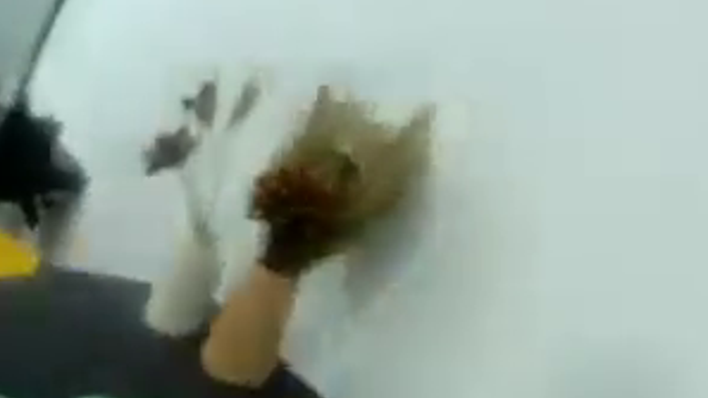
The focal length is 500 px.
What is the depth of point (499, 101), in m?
0.55
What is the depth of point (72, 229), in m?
1.22
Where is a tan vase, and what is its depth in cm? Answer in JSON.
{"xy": [239, 353], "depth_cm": 54.4}
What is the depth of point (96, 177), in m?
1.19
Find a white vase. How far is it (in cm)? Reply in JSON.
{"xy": [182, 301], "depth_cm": 60.0}
